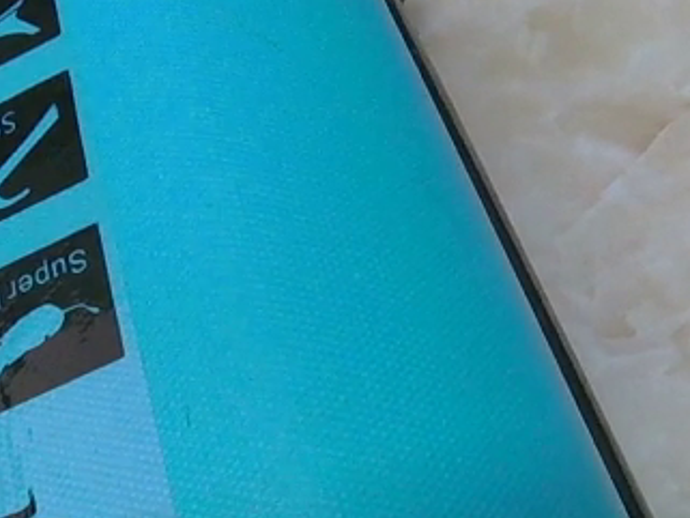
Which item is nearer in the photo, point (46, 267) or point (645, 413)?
point (46, 267)

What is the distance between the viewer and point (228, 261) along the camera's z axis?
0.355 feet

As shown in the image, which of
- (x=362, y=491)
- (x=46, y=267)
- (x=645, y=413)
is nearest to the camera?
(x=362, y=491)

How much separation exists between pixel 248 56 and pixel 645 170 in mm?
238

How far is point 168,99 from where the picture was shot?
12.0cm

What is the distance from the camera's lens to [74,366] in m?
0.11

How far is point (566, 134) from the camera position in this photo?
339mm

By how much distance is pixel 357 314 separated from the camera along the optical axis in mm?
104

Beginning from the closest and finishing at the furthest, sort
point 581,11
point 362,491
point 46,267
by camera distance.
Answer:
point 362,491 < point 46,267 < point 581,11

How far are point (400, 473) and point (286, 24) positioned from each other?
2.64 inches

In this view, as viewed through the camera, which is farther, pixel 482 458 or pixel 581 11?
pixel 581 11

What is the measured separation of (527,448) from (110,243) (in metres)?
0.06

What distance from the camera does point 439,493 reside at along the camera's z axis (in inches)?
3.73

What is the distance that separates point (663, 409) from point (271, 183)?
0.21 meters

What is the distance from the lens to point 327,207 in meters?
0.11

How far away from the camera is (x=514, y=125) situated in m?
0.35

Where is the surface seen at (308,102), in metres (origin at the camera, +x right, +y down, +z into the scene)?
(-0.005, -0.022, 0.118)

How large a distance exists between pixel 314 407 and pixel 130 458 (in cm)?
2.3

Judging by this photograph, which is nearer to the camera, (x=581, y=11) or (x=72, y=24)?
(x=72, y=24)

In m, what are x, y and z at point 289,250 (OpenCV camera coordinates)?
(-0.007, -0.001, 0.108)

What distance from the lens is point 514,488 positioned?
0.10 metres

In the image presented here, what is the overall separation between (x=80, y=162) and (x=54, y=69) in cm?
1.8

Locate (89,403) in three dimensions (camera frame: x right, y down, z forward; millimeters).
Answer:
(-31, 18, 105)
